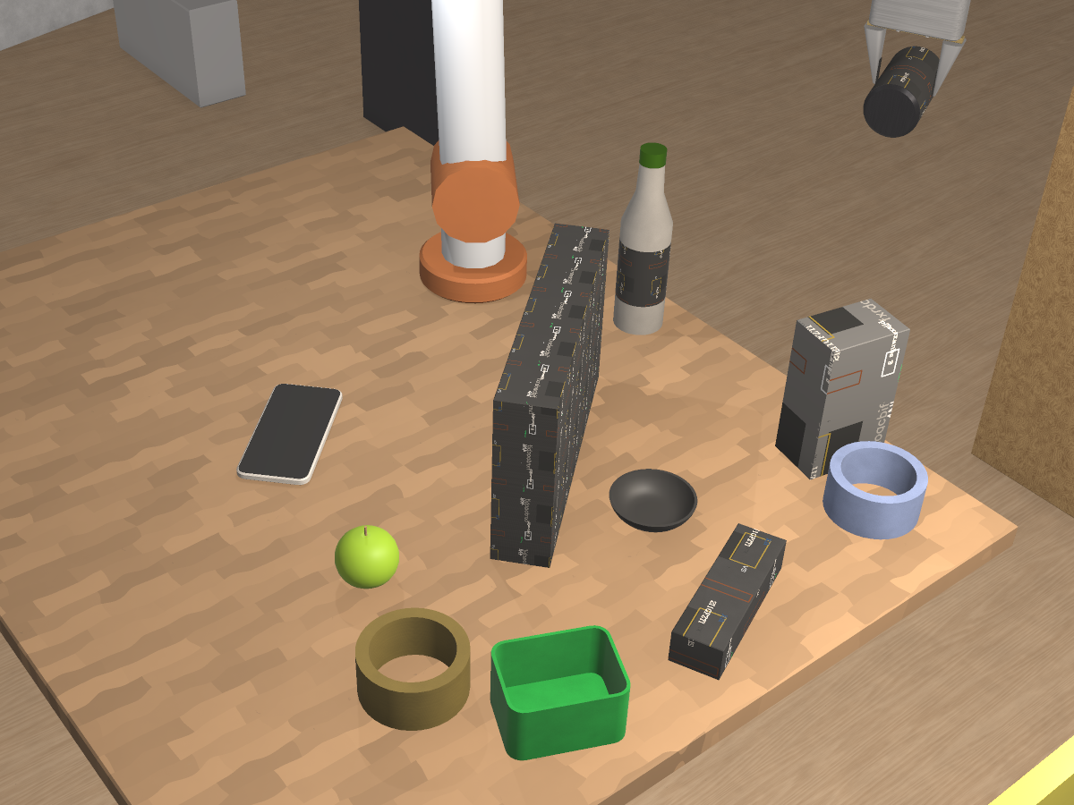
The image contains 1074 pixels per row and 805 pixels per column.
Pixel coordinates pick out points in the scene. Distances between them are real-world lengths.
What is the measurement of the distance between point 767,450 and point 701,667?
1.110ft

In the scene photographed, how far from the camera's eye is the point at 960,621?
98.02 inches

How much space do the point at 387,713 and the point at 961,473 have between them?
1.854m

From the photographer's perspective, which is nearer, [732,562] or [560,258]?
[732,562]

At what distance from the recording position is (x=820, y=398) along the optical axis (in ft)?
4.793

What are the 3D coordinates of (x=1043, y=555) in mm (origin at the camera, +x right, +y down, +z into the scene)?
(922, 278, 2631)

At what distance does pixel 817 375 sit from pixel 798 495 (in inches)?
5.20

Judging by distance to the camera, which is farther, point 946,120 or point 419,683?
point 946,120

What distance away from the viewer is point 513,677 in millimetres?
1266

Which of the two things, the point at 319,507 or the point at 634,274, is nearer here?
the point at 319,507

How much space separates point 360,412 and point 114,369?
292 millimetres

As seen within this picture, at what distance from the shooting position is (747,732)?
2278mm

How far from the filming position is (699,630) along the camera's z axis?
4.219 ft

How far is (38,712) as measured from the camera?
2.261 meters

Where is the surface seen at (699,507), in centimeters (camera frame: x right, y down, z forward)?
(16.6, 10.8, 147.7)

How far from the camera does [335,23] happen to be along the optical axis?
4.456 meters

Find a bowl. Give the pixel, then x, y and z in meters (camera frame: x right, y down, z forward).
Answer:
[652,500], at (0.119, 0.100, 1.477)

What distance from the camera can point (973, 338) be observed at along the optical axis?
3188 mm
